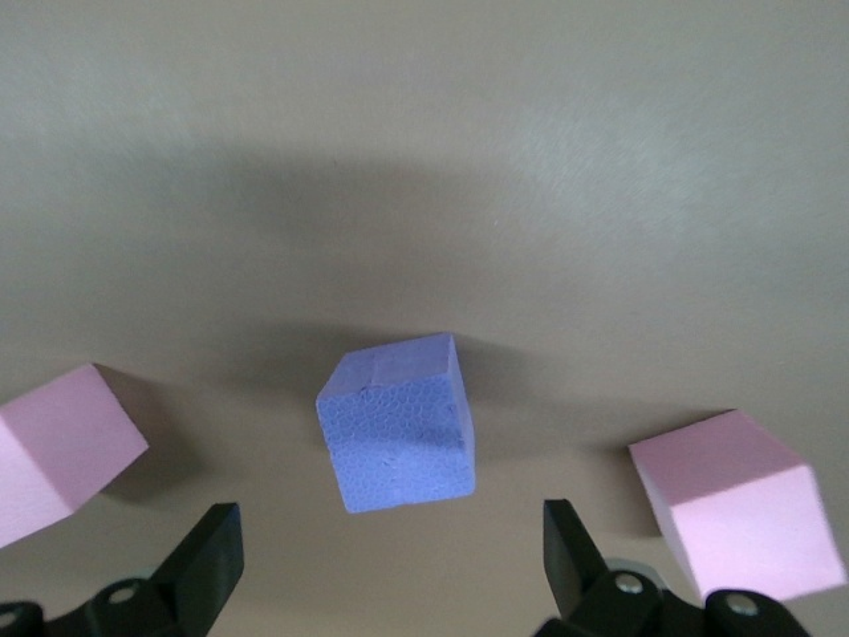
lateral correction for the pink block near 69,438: left
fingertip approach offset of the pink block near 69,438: 94 mm
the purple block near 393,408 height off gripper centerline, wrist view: up 16 mm
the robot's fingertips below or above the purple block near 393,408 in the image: below
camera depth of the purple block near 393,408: 217 mm
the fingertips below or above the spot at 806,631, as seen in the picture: above
